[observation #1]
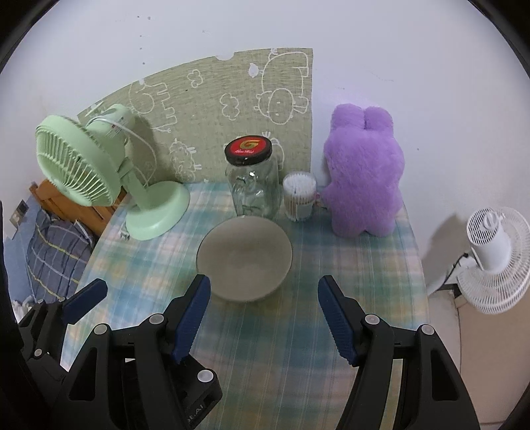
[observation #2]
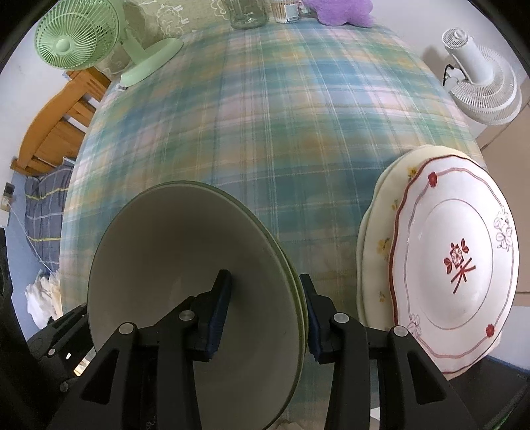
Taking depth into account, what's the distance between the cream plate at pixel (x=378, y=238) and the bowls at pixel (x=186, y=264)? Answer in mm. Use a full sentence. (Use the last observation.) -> The segment joining the cream plate at pixel (x=378, y=238) and the bowls at pixel (x=186, y=264) has a length of 126mm.
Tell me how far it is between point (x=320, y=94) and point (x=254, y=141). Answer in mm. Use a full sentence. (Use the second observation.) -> A string stretched from point (x=320, y=94) to point (x=254, y=141) would measure 103mm.
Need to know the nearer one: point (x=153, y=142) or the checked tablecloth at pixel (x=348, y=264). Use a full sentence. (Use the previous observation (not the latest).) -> Between the checked tablecloth at pixel (x=348, y=264) and point (x=153, y=142), the nearer to the camera turns out to be the checked tablecloth at pixel (x=348, y=264).
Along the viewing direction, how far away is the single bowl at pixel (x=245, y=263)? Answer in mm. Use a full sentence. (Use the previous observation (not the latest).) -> The single bowl at pixel (x=245, y=263) sits 305mm from the camera.
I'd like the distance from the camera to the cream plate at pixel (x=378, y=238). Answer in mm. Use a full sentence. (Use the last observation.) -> The cream plate at pixel (x=378, y=238) sits 119mm from the camera.
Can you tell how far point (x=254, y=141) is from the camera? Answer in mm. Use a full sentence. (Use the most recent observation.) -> From the lens, point (x=254, y=141) is about 199mm away.
